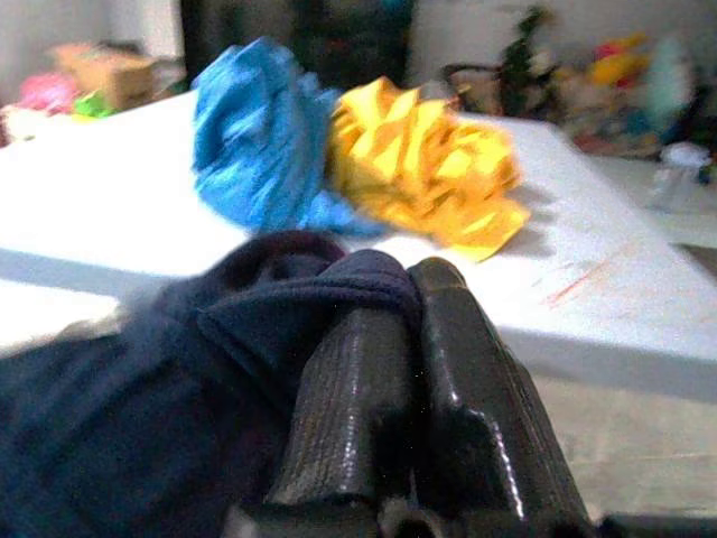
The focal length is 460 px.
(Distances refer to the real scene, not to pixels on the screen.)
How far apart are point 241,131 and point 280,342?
35.1 centimetres

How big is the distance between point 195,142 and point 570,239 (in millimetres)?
370

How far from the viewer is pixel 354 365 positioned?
0.06 metres

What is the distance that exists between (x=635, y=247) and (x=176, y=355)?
485 millimetres

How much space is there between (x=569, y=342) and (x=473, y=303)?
0.880ft

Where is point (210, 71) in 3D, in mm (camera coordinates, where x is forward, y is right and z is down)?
(426, -137, -180)

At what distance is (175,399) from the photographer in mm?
95

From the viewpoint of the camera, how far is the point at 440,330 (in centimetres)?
6.8

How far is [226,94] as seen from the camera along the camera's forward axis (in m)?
0.40

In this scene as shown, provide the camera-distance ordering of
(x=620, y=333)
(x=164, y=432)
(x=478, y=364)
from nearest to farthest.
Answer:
(x=478, y=364) < (x=164, y=432) < (x=620, y=333)

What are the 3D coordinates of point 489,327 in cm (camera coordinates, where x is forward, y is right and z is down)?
(7.1, 2.1, 1.0)

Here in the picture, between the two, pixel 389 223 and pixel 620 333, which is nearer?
pixel 620 333

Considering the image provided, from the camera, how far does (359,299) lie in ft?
0.24

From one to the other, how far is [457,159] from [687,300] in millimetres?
224

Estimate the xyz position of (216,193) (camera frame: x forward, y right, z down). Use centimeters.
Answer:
(40.3, -12.4, -6.3)

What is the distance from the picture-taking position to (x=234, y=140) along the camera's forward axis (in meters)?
0.40

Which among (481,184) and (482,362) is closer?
(482,362)

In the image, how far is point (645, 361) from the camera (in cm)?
30.9

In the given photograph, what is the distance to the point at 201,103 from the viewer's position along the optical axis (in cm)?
42.1

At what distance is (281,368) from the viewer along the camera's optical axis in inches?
3.20

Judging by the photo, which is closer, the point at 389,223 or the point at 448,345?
the point at 448,345

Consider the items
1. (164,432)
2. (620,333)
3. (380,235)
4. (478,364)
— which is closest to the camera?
(478,364)

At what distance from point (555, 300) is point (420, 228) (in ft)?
0.43
